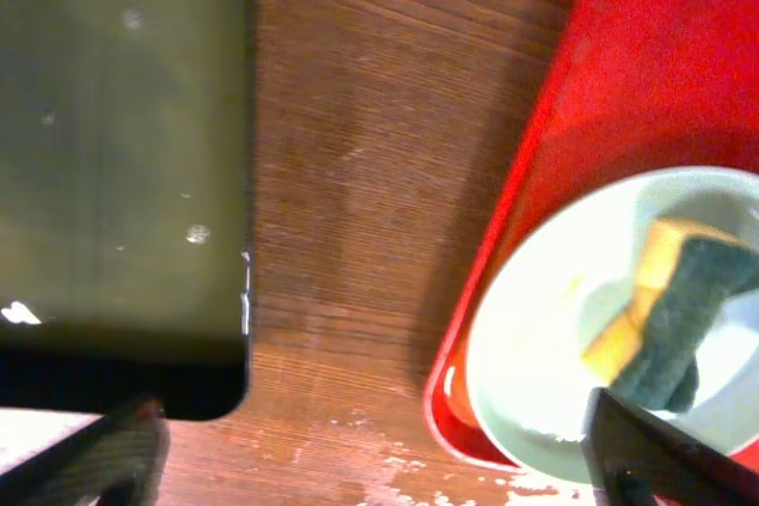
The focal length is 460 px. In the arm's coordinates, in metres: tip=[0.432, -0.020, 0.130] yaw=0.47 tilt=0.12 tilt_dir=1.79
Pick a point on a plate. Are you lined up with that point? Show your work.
Plate: pixel (560, 290)
Where the gripper would land: (367, 228)
Gap right in the picture ≈ 0.100 m
Gap up in the picture ≈ -0.031 m
Picture right, in the arm's axes = (cos(yaw), sin(yaw)) = (cos(0.47), sin(0.47)) = (0.892, 0.453)
Picture up, in the arm's axes = (-sin(yaw), cos(yaw)) = (-0.453, 0.892)
Move = gap right * picture right + gap up * picture up = 0.100 * (0.892, 0.453) + (-0.031) * (-0.453, 0.892) = (0.103, 0.018) m
New position = tip + move = (0.432, -0.020) + (0.103, 0.018) = (0.535, -0.002) m
Distance to move = sqrt(0.103^2 + 0.018^2) = 0.105 m
Lined up (within 0.02 m)? 0.105 >= 0.02, so no
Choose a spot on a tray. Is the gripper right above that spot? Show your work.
Tray: pixel (683, 86)
Where the gripper would land: (367, 228)
Gap right in the picture ≈ 0.140 m
Gap up in the picture ≈ 0.068 m
Picture right, in the arm's axes = (cos(yaw), sin(yaw)) = (cos(0.47), sin(0.47)) = (0.892, 0.453)
Picture up, in the arm's axes = (-sin(yaw), cos(yaw)) = (-0.453, 0.892)
Move = gap right * picture right + gap up * picture up = 0.140 * (0.892, 0.453) + 0.068 * (-0.453, 0.892) = (0.094, 0.124) m
New position = tip + move = (0.432, -0.020) + (0.094, 0.124) = (0.526, 0.104) m
Distance to move = sqrt(0.094^2 + 0.124^2) = 0.156 m
Lined up (within 0.02 m)? 0.156 >= 0.02, so no
